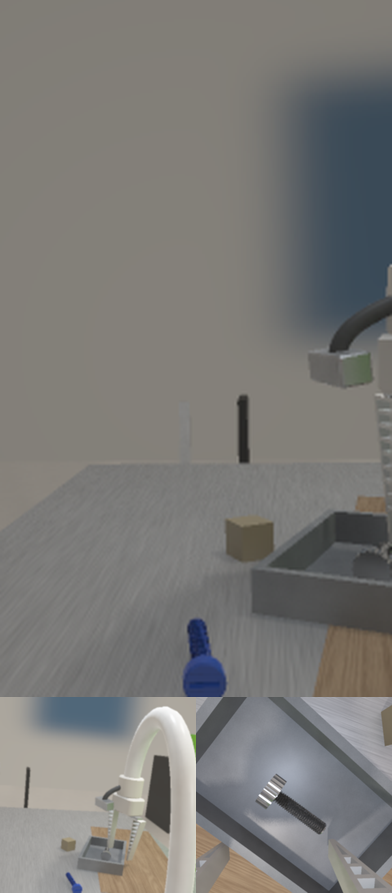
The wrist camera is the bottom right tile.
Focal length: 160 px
Point [236, 875] closer than the bolt at pixel [289, 804]?
Answer: no
What's the spatial distance between the bolt at pixel [289, 804] and the tray at pixel [316, 776]? No need to be exact.
Answer: ~0.04 metres
At what distance from the camera does the tray at pixel [316, 776] appear? No need to be exact.
Answer: ~0.15 metres
Tell me the distance from the viewpoint to point [203, 795]. No need to be exact.
Answer: ~0.15 metres
Point [346, 844] closer than 0.2 metres to the lens?
Answer: yes
